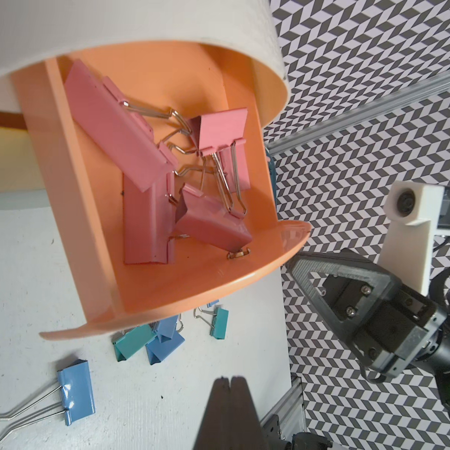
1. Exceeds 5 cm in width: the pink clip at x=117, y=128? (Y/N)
N.
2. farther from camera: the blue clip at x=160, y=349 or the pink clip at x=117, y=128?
The blue clip.
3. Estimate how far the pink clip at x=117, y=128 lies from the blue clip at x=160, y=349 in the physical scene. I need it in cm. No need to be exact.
30 cm.
